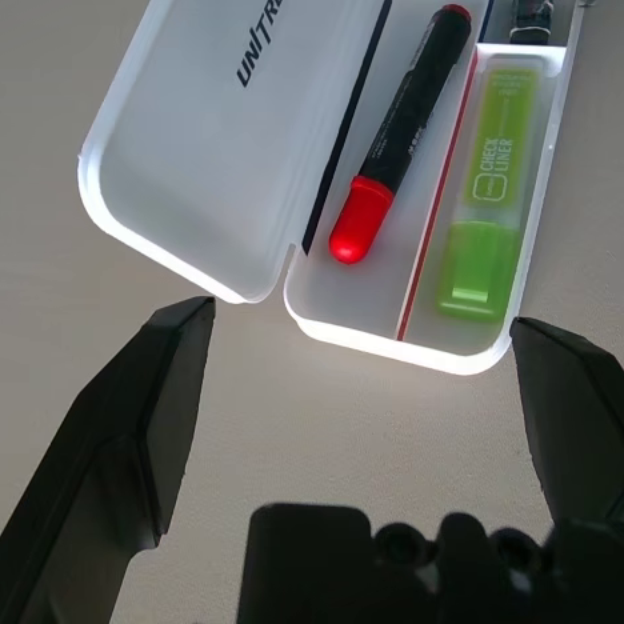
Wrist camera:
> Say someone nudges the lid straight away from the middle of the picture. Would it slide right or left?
left
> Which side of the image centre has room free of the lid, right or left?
right
